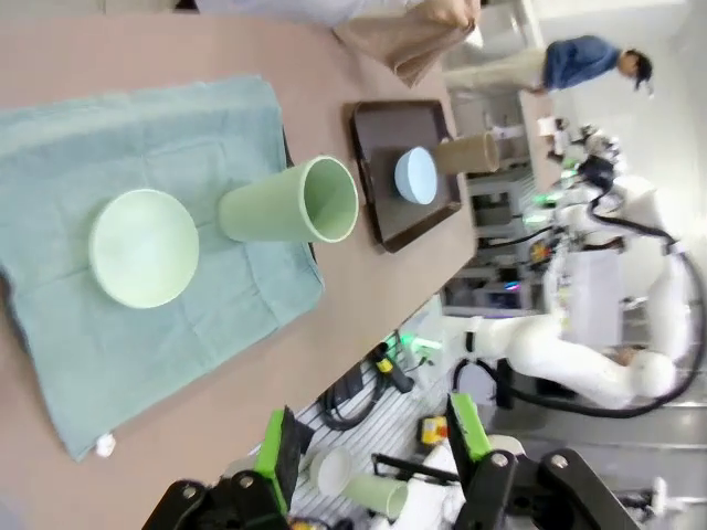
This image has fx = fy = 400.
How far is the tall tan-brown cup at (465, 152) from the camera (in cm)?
84.4
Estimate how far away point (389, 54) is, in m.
0.675
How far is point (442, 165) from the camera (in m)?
0.850
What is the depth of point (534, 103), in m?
2.083
